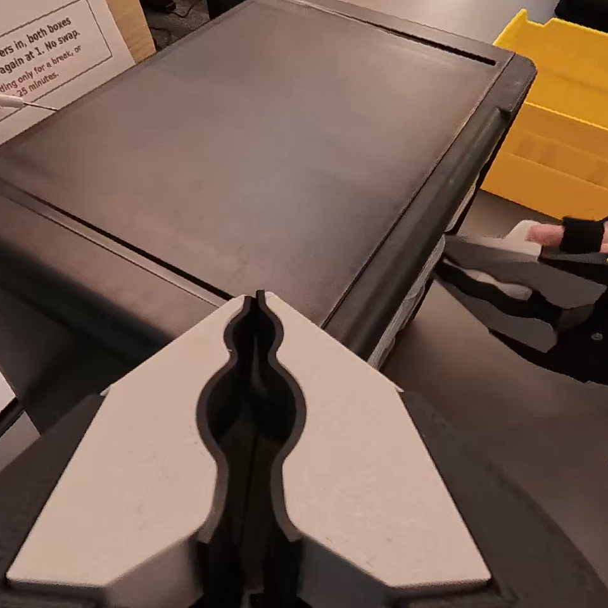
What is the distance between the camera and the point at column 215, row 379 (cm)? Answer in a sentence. It's about 9.8 cm away.
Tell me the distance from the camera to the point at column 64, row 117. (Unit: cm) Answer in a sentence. I'd say 20.5 cm.
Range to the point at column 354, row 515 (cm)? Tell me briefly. Close to 7.1 cm.
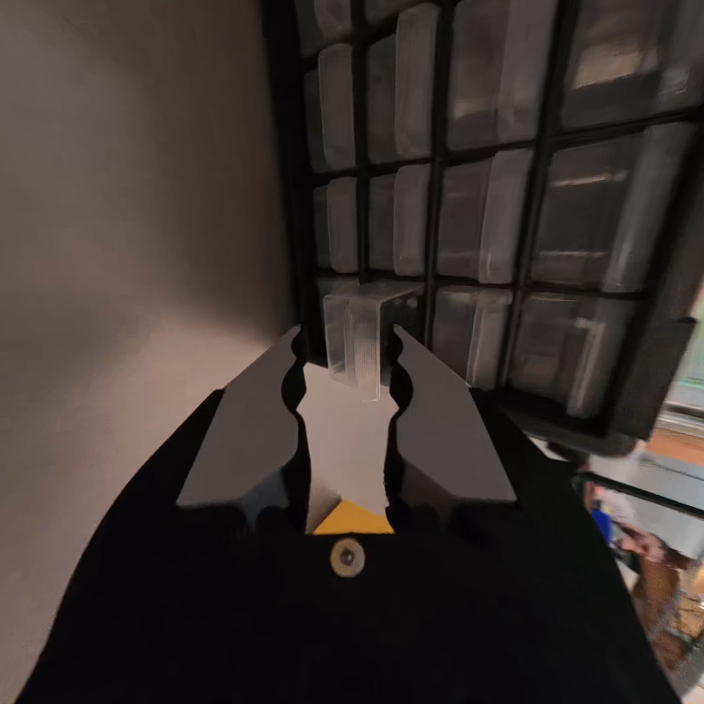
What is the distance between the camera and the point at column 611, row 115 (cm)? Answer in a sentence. It's about 10.7 cm away.
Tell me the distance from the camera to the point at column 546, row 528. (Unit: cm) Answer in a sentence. I'd say 5.8 cm.
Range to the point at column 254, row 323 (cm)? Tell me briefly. Close to 21.1 cm.
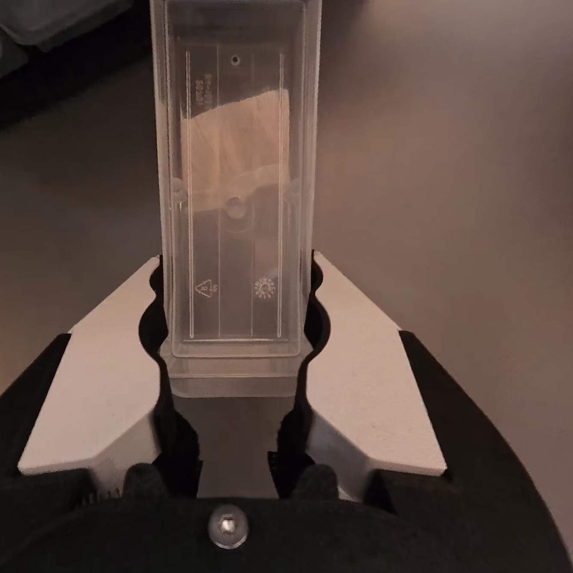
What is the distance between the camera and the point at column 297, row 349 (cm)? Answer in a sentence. It's about 14.2 cm away.
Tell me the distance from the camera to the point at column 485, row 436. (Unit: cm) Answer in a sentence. I'd say 7.2 cm.
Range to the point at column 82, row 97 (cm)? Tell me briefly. Close to 18.0 cm.
